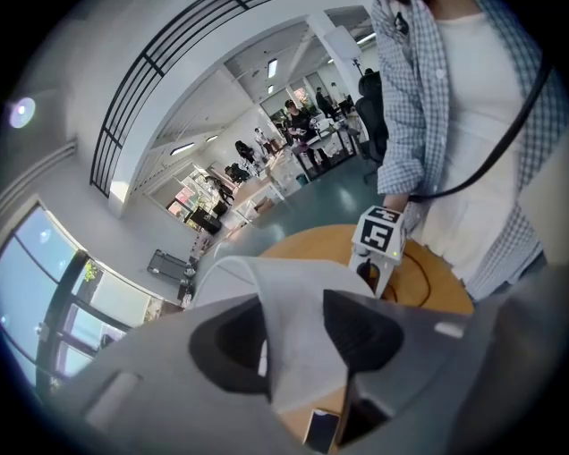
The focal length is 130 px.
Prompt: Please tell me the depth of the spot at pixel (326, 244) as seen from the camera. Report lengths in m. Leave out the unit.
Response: 0.480

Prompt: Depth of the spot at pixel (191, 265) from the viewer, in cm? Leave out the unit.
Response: 301.7

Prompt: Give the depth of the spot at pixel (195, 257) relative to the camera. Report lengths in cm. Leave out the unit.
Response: 328.2

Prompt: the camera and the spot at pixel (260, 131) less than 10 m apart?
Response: yes

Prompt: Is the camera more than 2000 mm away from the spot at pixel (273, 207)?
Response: yes

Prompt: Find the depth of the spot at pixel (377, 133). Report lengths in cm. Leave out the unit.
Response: 81.8

